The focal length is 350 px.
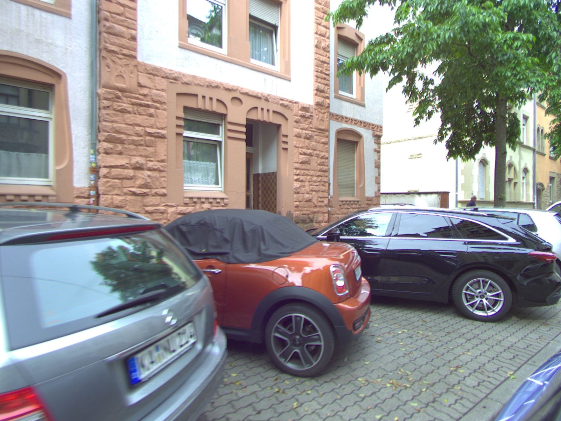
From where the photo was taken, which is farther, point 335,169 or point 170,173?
point 335,169

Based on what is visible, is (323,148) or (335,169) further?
(335,169)

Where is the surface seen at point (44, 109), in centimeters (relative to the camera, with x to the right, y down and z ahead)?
(-477, -195, 671)

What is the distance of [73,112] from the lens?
260 inches

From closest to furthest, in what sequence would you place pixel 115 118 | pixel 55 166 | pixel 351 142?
pixel 55 166 < pixel 115 118 < pixel 351 142

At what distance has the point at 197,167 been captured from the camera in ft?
28.4

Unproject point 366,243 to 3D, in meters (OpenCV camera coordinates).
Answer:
(1.26, 0.47, 5.23)

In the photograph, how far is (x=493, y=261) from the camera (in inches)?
185

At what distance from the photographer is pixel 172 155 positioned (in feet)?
25.5

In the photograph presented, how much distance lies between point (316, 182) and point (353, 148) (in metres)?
2.72

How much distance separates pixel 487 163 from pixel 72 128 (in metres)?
21.0

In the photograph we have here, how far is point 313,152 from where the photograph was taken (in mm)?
10688

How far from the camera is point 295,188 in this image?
10.2 m

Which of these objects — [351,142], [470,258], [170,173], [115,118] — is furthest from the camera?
[351,142]

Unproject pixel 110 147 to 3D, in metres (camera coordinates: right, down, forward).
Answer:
(-3.46, -1.22, 6.86)

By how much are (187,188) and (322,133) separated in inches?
190

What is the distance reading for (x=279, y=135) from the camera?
10034 millimetres

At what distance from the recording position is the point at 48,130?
6.52 metres

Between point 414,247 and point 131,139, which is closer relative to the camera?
point 414,247

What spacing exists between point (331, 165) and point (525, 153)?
19449mm

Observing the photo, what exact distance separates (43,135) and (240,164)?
4363 millimetres

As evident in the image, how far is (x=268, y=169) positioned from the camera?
34.7 feet

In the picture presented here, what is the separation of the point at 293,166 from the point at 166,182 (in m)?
3.94
